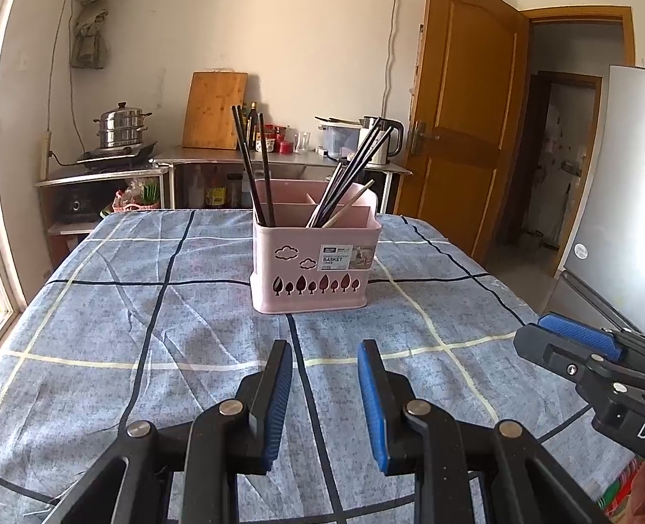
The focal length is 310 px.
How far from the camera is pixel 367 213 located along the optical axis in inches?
15.51

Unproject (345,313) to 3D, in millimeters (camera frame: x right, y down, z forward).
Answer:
(28, 64, 381)

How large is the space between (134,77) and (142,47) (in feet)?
0.624

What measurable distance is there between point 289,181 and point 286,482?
343 mm

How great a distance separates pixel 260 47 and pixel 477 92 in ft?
4.056

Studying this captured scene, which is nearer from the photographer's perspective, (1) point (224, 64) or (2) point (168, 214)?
(2) point (168, 214)

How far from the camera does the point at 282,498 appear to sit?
0.553 feet

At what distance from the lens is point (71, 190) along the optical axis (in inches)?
45.03

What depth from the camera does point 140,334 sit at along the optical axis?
0.953 feet

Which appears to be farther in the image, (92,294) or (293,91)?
(293,91)

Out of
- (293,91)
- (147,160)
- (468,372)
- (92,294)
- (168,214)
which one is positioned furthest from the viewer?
(293,91)

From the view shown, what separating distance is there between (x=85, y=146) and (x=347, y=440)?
1.987 metres

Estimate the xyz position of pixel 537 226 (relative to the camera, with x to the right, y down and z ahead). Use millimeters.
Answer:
(2615, -452, 3083)

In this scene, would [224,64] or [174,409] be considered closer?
[174,409]

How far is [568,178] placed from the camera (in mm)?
2888

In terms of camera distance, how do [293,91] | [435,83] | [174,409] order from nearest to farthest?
1. [174,409]
2. [435,83]
3. [293,91]

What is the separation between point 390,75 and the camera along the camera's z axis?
1604mm

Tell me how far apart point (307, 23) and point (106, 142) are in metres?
1.249

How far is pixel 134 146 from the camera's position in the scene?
117.5cm

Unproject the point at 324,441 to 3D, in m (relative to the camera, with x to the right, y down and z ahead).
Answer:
(0.001, 0.144, 0.219)

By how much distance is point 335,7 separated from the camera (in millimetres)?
1339

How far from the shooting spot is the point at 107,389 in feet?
0.716

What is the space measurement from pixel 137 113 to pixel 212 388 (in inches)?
57.96
